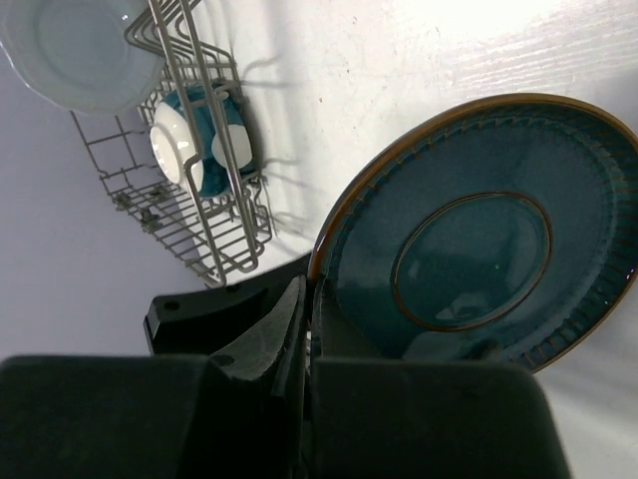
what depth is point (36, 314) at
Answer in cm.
~64 cm

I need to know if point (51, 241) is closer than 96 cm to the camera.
Yes

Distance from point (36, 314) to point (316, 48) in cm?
~66 cm

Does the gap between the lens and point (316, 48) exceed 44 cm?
No

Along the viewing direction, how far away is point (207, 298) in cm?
~20 cm

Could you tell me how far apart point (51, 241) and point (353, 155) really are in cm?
~60 cm

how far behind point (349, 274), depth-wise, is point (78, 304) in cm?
~53 cm

